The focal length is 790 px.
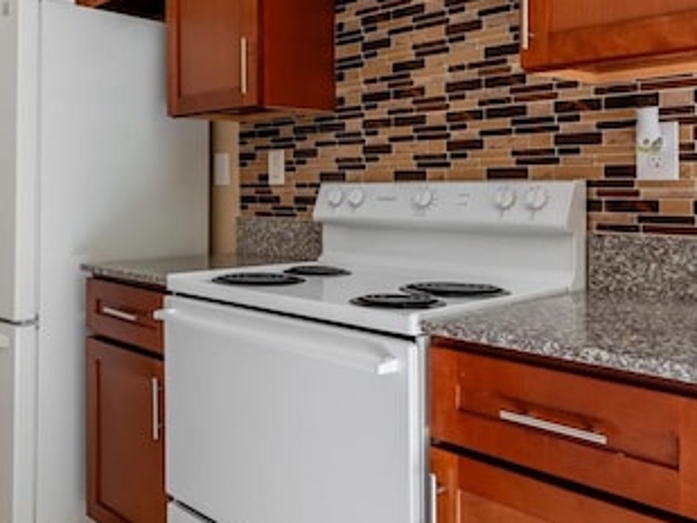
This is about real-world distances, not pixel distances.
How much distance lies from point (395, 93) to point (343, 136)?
242 mm

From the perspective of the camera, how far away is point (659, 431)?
4.02 feet

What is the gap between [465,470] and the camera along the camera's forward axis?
1.43 meters

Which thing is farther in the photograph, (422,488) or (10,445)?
(10,445)

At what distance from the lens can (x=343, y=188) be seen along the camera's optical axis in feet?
7.54

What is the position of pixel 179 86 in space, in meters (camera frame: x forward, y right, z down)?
(2.40, -0.53, -0.55)

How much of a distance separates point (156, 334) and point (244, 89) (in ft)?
2.36

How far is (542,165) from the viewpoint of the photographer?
6.49 feet

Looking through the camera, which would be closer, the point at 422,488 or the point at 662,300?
the point at 422,488

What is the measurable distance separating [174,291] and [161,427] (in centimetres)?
42

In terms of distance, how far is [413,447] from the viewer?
1.46 m

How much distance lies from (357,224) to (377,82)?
1.38 ft

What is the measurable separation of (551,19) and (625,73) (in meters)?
0.27

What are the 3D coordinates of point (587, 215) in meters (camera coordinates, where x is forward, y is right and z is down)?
(1.91, 0.53, -0.11)

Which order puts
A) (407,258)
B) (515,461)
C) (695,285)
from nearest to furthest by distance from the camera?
(515,461)
(695,285)
(407,258)

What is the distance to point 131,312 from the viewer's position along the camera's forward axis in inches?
85.2

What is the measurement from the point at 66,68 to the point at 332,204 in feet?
2.99

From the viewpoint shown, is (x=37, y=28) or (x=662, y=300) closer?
(x=662, y=300)

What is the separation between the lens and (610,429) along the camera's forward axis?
1269 millimetres

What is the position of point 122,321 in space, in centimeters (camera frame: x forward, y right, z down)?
(220, -64, 17)

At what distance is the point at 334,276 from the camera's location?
2.07m

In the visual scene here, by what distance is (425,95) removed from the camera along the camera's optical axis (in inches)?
86.2

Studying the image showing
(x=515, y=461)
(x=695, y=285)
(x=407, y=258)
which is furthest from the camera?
(x=407, y=258)
